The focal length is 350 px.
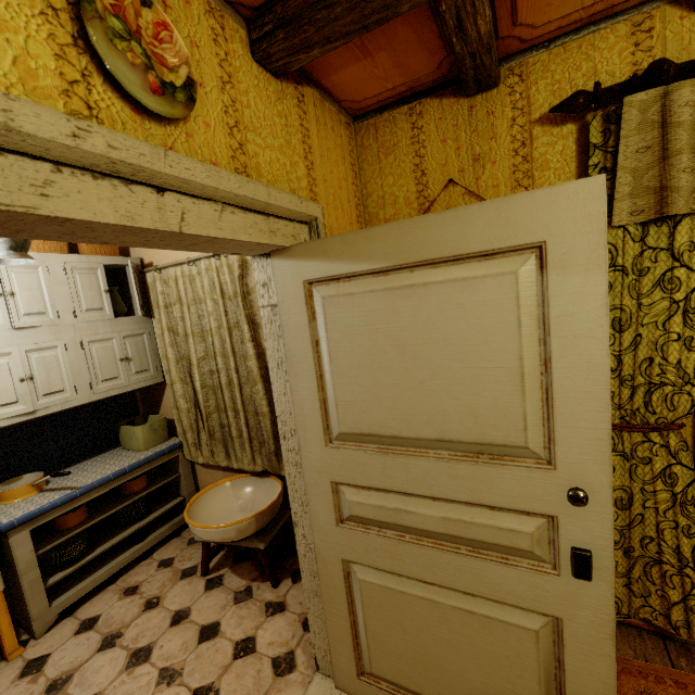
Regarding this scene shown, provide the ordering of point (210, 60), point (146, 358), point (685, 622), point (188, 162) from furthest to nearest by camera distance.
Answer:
point (146, 358) > point (685, 622) > point (210, 60) > point (188, 162)

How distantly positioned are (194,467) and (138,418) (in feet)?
2.34

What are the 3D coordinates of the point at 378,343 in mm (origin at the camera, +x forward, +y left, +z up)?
(1268, -113, 14)

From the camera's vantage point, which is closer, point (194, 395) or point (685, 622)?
point (685, 622)

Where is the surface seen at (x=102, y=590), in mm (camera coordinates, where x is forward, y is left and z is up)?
(2564, 1807, -1791)

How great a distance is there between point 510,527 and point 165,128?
63.5 inches

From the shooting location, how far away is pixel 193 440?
3.10 metres

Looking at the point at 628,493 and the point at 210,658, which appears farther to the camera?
the point at 210,658

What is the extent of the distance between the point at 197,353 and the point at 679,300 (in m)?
2.90

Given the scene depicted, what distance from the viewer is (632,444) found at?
1.63 m

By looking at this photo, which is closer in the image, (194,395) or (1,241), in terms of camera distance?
(1,241)

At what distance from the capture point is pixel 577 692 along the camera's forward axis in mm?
1163

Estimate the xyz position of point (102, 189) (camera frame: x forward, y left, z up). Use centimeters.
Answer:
(77, 54, 35)

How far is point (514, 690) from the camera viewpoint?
1266mm

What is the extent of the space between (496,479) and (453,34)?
1.62m

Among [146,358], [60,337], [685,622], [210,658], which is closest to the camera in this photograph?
[685,622]

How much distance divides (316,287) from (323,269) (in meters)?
0.08

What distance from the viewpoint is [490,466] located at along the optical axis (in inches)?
45.7

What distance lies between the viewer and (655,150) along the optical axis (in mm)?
1337

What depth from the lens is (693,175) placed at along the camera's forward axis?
1316mm

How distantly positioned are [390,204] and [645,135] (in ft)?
3.71

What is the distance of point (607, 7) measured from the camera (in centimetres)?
141

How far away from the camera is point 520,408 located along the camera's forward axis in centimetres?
109
